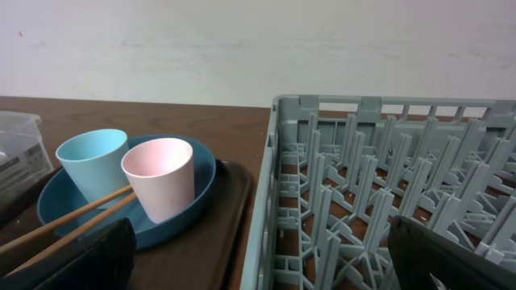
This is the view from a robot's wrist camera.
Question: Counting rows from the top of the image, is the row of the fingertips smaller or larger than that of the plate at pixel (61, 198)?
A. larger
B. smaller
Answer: A

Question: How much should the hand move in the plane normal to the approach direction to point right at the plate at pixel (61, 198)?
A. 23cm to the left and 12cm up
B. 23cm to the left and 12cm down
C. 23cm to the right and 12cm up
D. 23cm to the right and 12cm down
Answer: B

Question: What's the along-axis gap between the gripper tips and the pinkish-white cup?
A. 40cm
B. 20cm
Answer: B

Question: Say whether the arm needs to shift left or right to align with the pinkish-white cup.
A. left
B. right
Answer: A

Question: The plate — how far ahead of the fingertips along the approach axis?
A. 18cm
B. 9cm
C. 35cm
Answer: A

